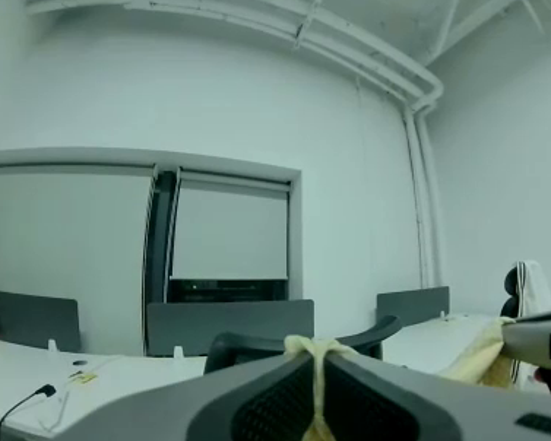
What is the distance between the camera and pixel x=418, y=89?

158.6 cm

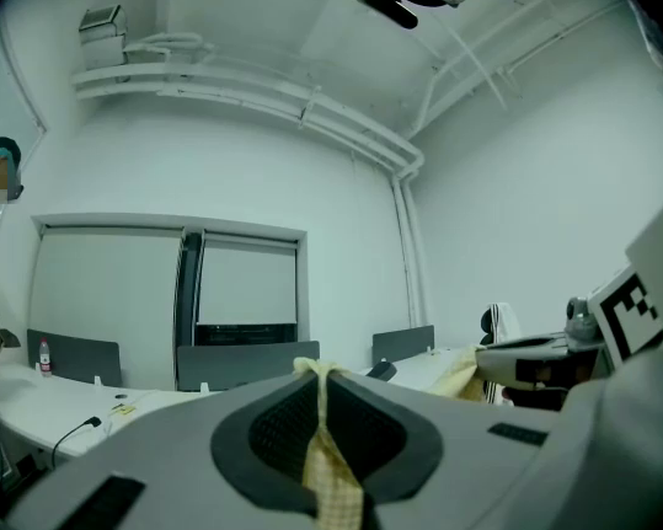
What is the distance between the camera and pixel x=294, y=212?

134.0 cm

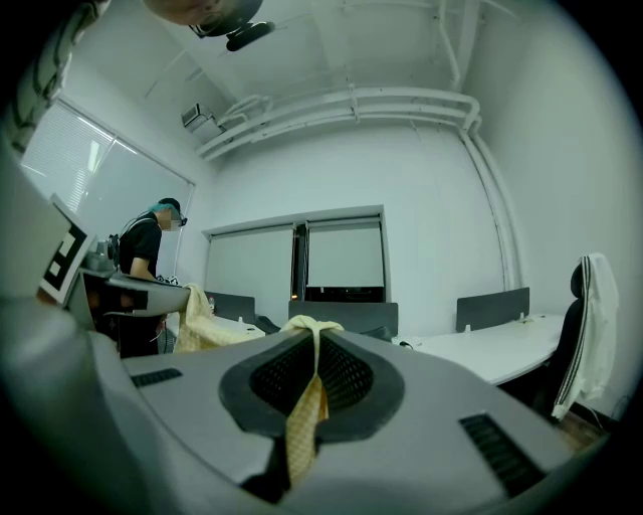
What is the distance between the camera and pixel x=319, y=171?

139.6 cm

